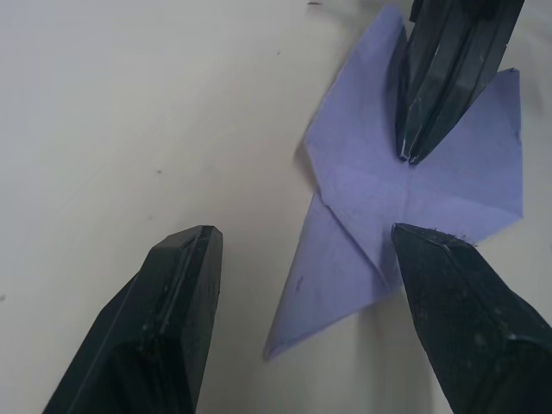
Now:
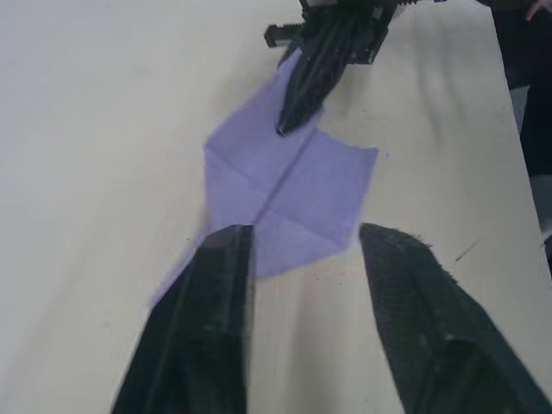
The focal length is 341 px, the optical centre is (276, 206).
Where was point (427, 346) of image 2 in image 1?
on the gripper
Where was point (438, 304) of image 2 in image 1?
on the gripper
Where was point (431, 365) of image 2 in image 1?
on the gripper
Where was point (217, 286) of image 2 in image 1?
on the gripper
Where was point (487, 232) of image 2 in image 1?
out of view
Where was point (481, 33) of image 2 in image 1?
out of view
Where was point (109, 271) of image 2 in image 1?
[48, 181]
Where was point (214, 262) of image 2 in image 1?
on the gripper
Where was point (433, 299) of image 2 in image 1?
on the gripper
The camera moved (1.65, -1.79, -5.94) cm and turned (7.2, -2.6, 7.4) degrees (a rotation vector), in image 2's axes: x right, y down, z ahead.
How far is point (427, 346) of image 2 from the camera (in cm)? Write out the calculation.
In image 1: it moves with the camera, so can't triangulate
Depth by eye ≈ 6.1 cm
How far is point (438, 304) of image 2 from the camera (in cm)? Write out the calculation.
In image 1: it moves with the camera, so can't triangulate
Depth by eye ≈ 6.2 cm
